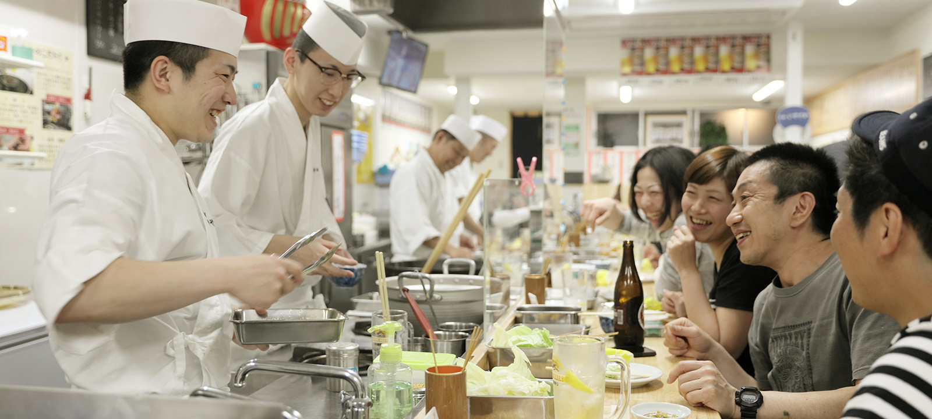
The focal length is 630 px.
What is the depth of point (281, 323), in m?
1.300
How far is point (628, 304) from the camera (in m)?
1.940
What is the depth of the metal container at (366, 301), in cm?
210.5
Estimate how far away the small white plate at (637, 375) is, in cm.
161.7
